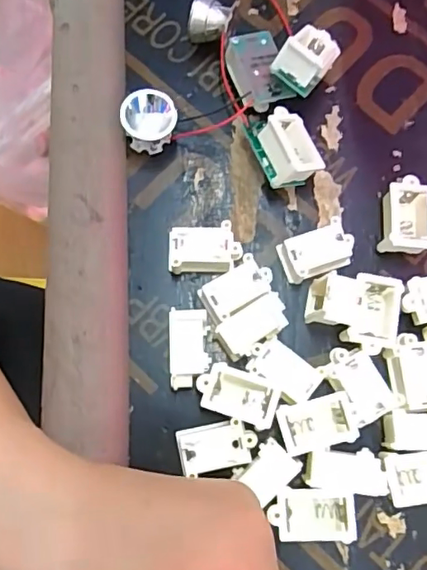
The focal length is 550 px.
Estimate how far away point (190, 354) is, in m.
0.206
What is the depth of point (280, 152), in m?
0.217
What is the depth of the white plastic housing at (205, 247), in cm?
22.5
